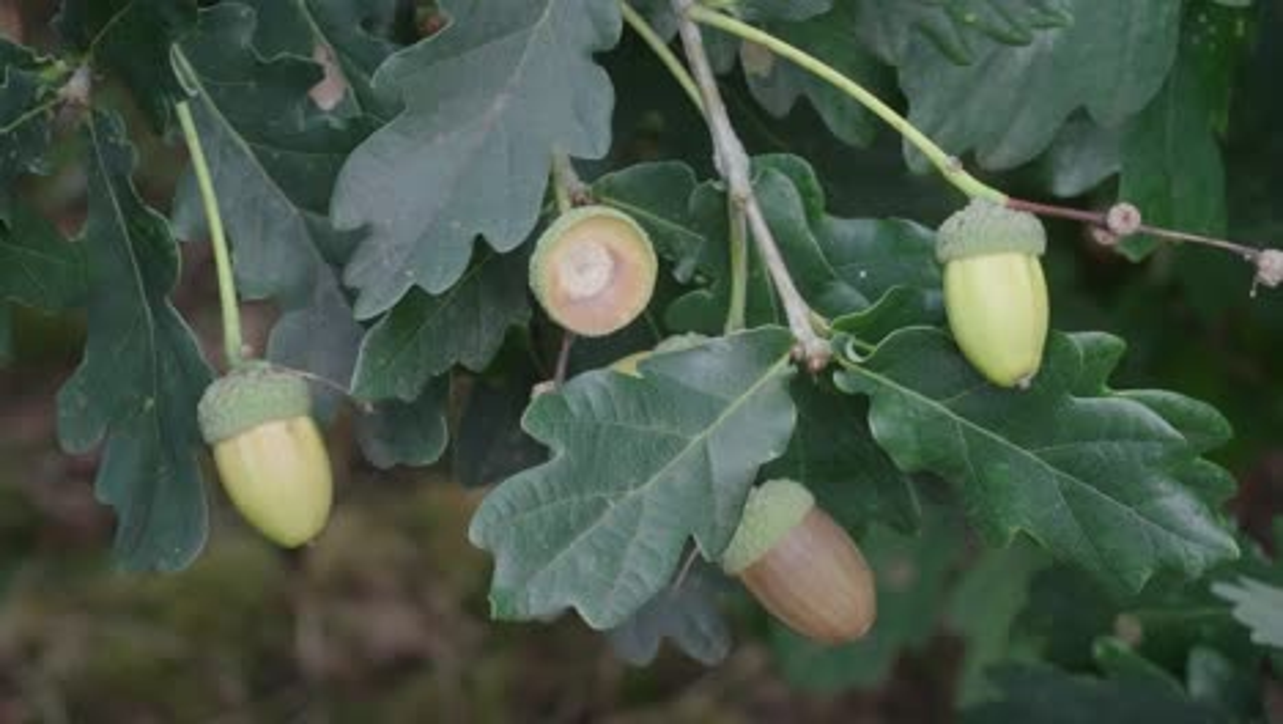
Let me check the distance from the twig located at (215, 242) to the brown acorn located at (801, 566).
0.110 metres
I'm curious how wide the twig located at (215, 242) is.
0.002 metres
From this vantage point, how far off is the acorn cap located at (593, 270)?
0.537 metres
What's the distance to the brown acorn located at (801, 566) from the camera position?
0.543 metres
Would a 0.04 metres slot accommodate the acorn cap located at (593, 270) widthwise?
yes
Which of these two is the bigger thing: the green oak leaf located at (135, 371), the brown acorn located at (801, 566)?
the green oak leaf
